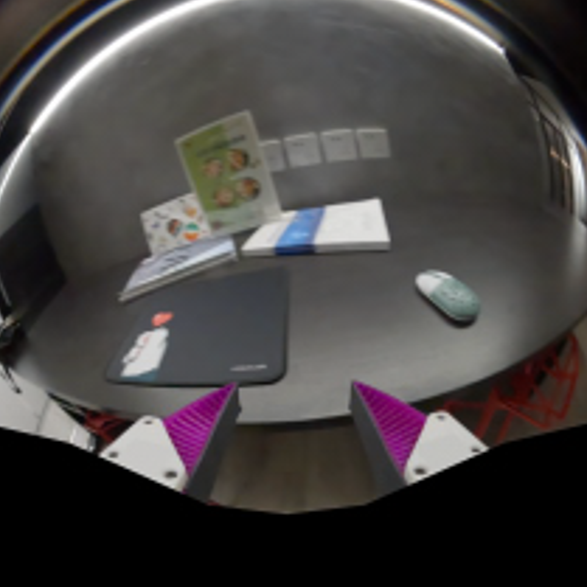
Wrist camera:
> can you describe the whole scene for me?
it's a wide, fisheye-style view of a dark table against a grey wall, with a black mouse pad, a patterned mouse, a white box-like item with a blue band and a green picture card. four pale squares are lined up on the wall behind, and some red chair-like frames show beyond the table edge. two gripper fingers with purple ridges poke in from the bottom.
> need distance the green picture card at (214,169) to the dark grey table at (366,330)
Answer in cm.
53.4 cm.
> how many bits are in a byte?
eight bits
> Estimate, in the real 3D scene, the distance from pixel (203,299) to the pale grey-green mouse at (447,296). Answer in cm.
38.0 cm.
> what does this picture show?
a gripper with purple-ridged fingers reaching toward a dark table that has a mouse, a mouse pad and some books or boxes on it.
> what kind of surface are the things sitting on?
a dark grey tabletop
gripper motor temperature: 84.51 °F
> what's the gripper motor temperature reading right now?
the gripper motor is reading 84.51 °F.
